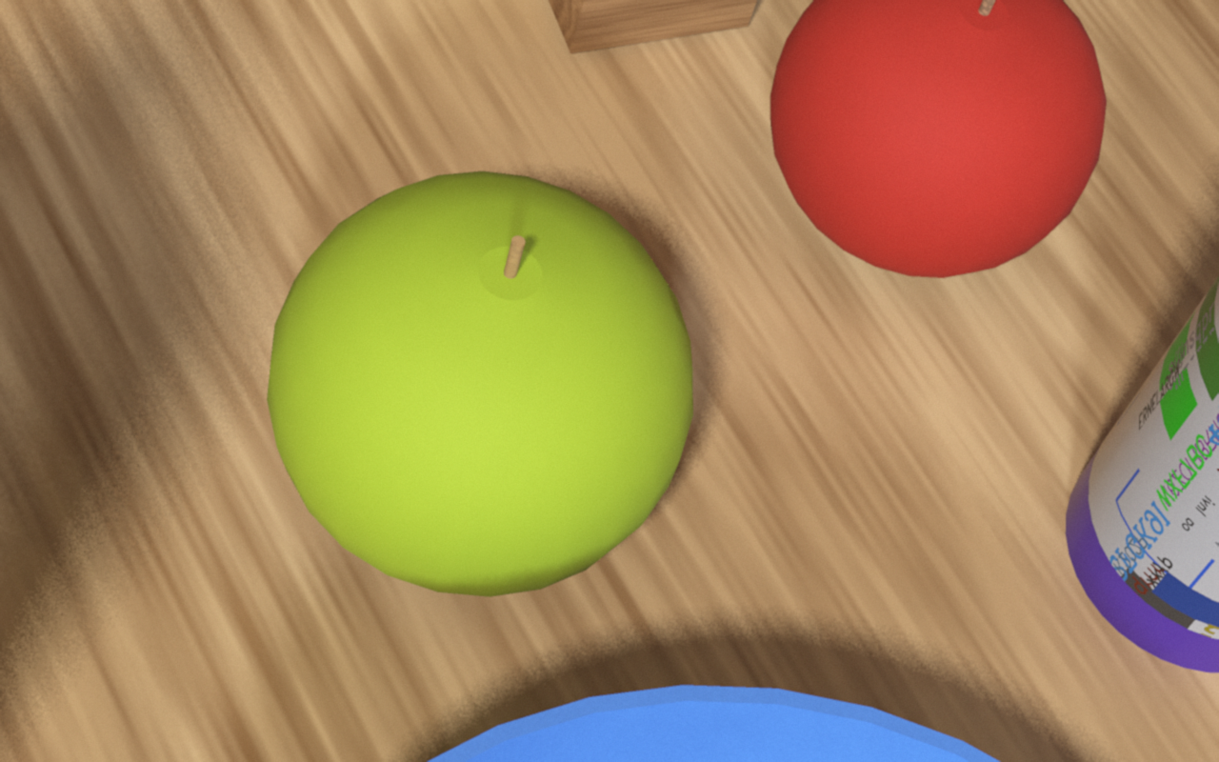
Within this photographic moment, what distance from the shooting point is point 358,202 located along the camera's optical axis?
21.03 inches

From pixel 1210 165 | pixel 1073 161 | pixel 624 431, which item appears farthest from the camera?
pixel 1210 165

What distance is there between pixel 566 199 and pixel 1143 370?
165 millimetres

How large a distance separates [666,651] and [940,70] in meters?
0.14

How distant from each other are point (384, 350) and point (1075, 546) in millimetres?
171

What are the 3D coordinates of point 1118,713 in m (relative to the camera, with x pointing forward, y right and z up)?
(0.499, 0.108, -0.070)

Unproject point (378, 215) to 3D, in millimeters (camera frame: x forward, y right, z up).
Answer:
(450, -44, 31)

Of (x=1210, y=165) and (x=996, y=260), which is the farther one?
(x=1210, y=165)

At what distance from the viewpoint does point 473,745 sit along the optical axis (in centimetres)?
39.9

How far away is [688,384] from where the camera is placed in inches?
17.99

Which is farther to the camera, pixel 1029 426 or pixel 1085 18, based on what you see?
pixel 1085 18

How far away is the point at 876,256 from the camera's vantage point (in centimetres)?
52.4

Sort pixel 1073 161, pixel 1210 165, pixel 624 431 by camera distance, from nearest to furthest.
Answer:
pixel 624 431, pixel 1073 161, pixel 1210 165

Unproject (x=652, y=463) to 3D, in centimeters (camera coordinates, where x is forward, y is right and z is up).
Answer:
(44.7, 0.8, -1.6)

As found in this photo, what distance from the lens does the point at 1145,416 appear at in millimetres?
482

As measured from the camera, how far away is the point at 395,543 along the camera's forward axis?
0.44 m

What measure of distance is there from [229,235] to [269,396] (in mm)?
76

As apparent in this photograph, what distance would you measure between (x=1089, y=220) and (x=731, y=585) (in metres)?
0.14

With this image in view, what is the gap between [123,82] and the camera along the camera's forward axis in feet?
1.77

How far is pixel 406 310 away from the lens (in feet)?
1.42

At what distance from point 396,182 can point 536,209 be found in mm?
98

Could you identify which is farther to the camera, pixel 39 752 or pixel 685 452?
pixel 685 452

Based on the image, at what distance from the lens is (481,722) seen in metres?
0.47
